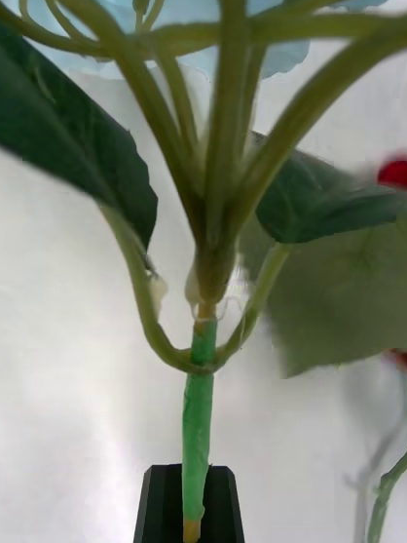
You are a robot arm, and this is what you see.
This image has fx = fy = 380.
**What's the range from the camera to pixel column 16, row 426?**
The depth is 5.9 in.

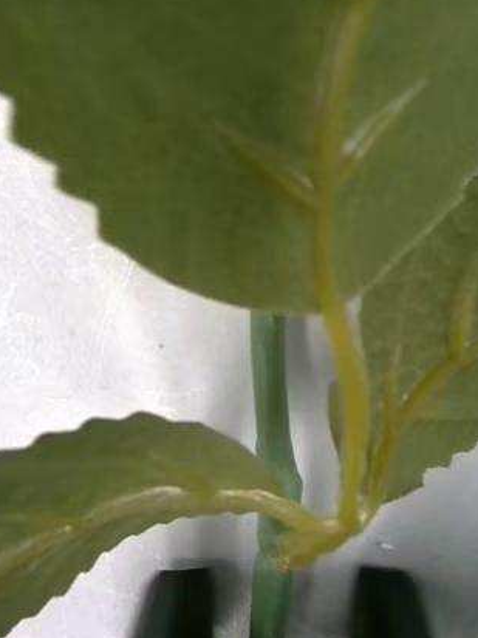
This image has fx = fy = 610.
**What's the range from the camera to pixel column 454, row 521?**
The depth is 3.8 in.

